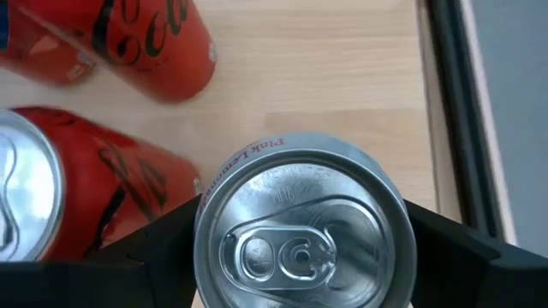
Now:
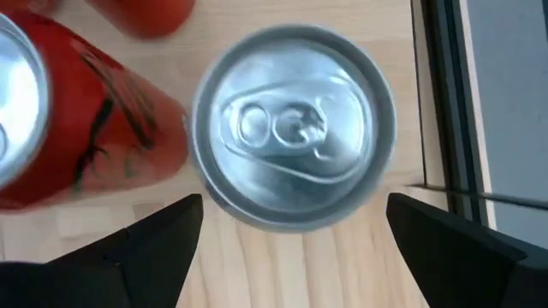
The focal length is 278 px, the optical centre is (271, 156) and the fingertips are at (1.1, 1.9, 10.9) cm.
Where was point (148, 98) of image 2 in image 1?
[160, 173]
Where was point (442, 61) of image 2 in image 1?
[458, 123]
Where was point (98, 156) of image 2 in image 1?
[104, 246]
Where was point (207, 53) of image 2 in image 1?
[222, 116]
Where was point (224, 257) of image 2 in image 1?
out of view
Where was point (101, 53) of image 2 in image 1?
[117, 135]
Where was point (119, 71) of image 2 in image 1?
[132, 149]
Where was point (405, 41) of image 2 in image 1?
[418, 112]
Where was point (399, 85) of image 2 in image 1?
[412, 151]
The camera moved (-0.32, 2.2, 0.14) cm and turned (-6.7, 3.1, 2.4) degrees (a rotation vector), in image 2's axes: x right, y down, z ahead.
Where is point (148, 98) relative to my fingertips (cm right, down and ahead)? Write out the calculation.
In image 1: (160, 173)
Lens distortion: small
Without the rotation = (160, 173) rotated by (6.7, -3.1, -2.4) degrees = (142, 146)
Shift in y = 146 − 98 = 48 px
Pixels from centre = 146 − 156 = -10 px
Depth = (focal length × move down − pixels from centre × move ahead) ÷ shift = (278 × 2.2 − (-10) × 0.14) ÷ 48 = (611.6 − (-1.4)) ÷ 48 = 613 ÷ 48 = 12.8 cm
Right of the camera = (x − centre x) × depth ÷ focal length = (148 − 271) × 12.8 ÷ 278 = -5.7 cm
Down from the camera = (y − centre y) × depth ÷ focal length = (98 − 156) × 12.8 ÷ 278 = -2.7 cm
From the fingertips = (right, down, depth) − fingertips = (-5.7, -2.7, 12.8) − (1.1, 1.9, 10.9) = (-6.8, -4.6, 1.9) cm
Between the fingers? no
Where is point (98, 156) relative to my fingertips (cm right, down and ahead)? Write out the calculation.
In image 1: (104, 246)
Lens distortion: small
Without the rotation = (104, 246) rotated by (6.7, -3.1, -2.4) degrees = (92, 221)
Shift in y = 221 − 156 = 65 px
Pixels from centre = 221 − 156 = 65 px
Depth = (focal length × move down − pixels from centre × move ahead) ÷ shift = (278 × 2.2 − 65 × 0.14) ÷ 65 = (611.6 − 9.1) ÷ 65 = 602.5 ÷ 65 = 9.3 cm
Right of the camera = (x − centre x) × depth ÷ focal length = (98 − 271) × 9.3 ÷ 278 = -5.8 cm
Down from the camera = (y − centre y) × depth ÷ focal length = (156 − 156) × 9.3 ÷ 278 = 0.0 cm
From the fingertips = (right, down, depth) − fingertips = (-5.8, 0.0, 9.3) − (1.1, 1.9, 10.9) = (-6.9, -1.9, -1.6) cm
Between the fingers? no
